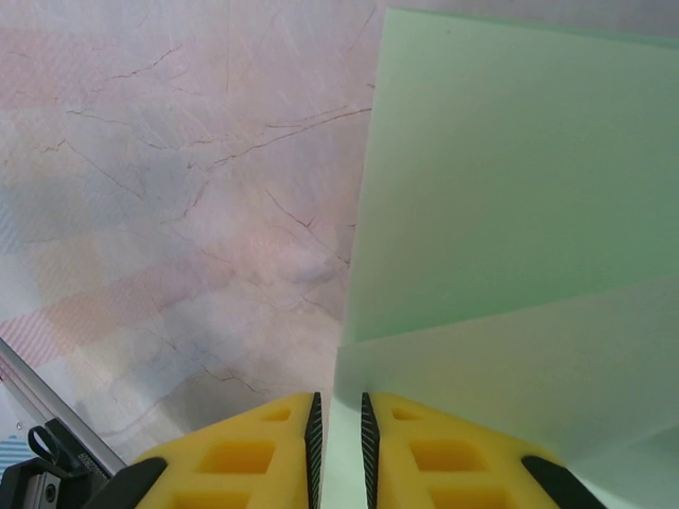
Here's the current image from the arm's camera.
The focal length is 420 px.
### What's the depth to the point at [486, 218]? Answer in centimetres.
Roughly 7.3 cm

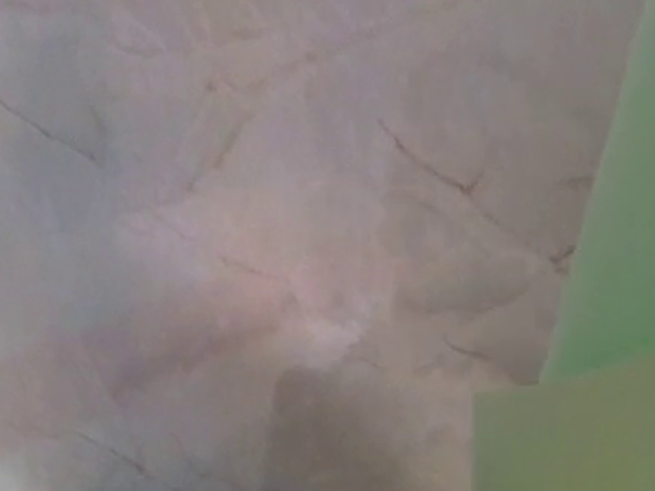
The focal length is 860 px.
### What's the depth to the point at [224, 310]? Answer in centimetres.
Roughly 15.2 cm

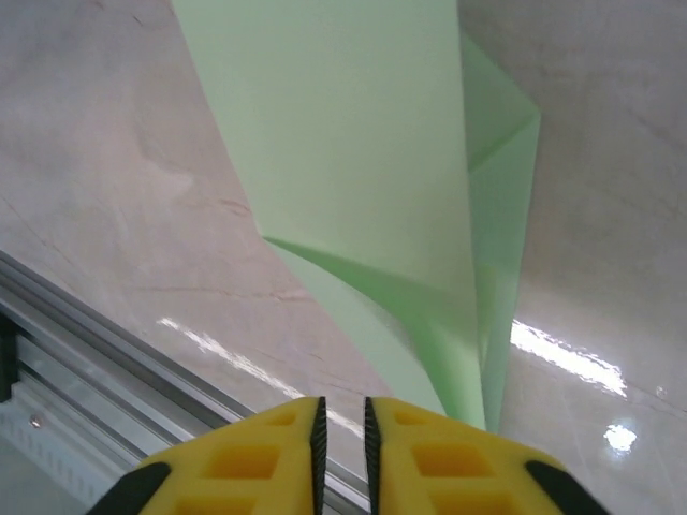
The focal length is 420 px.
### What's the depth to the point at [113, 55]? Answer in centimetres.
Roughly 17.7 cm

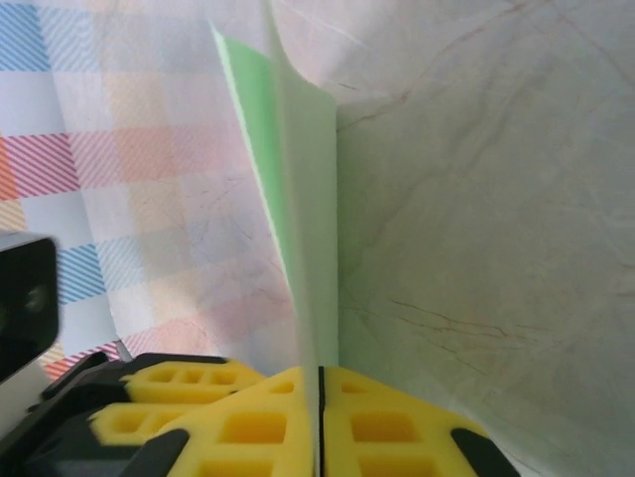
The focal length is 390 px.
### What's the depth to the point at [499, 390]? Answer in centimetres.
Roughly 8.5 cm

